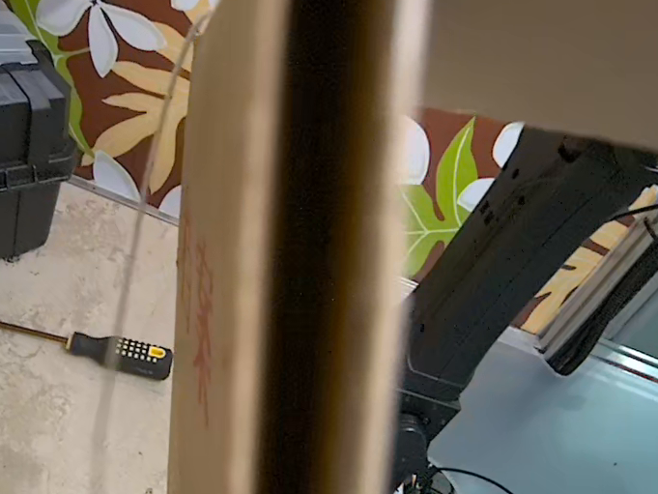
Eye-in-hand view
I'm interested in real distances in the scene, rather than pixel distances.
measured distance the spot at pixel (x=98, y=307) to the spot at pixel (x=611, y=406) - 61.5 centimeters
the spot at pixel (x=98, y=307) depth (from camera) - 60.7 centimeters
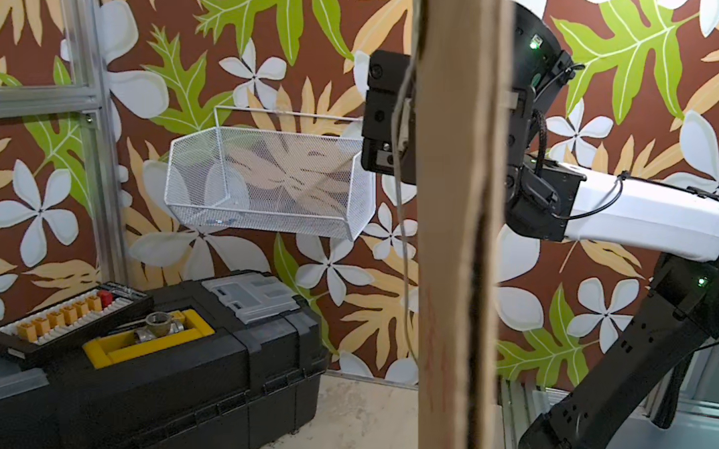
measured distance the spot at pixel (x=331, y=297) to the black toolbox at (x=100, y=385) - 40.3 centimeters
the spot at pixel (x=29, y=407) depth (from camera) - 48.5 centimeters
